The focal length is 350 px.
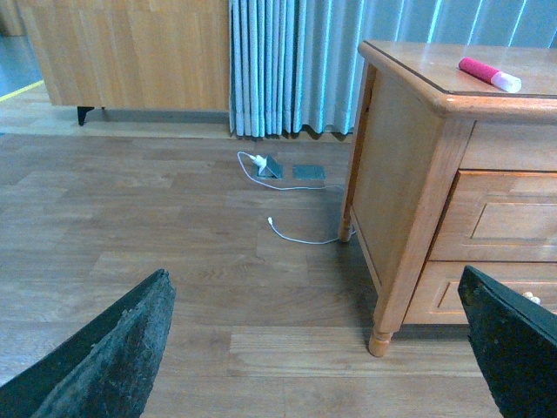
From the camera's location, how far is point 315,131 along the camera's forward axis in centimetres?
160.5

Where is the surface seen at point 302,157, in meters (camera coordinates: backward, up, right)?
(-1.437, 0.234, 0.100)

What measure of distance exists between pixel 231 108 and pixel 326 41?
46.9cm

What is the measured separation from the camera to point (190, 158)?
1.378m

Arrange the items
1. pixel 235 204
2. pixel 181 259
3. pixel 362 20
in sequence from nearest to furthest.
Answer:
pixel 181 259, pixel 235 204, pixel 362 20

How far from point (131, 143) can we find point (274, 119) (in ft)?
2.031

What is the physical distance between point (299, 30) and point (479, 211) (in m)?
1.143

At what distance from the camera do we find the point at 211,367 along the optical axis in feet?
2.131

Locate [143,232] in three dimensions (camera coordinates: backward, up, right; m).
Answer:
(-0.986, -0.052, -0.384)

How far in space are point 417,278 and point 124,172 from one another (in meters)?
1.087

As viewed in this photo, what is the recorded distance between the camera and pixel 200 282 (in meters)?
0.838

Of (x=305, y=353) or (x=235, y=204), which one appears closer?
(x=305, y=353)

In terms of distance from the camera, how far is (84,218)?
3.368 feet

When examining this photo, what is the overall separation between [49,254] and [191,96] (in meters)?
0.919

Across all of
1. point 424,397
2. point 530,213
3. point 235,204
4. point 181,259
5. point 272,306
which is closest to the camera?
point 530,213

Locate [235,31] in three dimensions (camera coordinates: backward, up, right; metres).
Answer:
(-1.316, 0.694, -0.163)

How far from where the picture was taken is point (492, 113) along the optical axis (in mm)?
377

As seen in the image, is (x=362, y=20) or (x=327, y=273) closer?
(x=327, y=273)

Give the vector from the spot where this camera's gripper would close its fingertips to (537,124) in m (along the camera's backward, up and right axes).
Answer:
(-0.290, 0.124, 0.286)

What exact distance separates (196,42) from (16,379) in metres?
1.546

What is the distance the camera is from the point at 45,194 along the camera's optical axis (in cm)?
111.7

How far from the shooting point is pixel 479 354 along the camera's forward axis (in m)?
0.089

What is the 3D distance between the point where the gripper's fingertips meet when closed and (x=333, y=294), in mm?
748

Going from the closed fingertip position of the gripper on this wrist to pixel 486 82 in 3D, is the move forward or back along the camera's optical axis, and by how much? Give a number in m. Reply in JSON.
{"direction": "forward", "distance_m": 0.315}

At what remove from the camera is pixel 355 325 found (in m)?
0.744

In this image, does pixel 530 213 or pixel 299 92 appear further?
pixel 299 92

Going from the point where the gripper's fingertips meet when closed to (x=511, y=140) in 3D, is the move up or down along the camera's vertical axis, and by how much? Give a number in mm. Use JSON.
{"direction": "up", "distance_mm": 109}
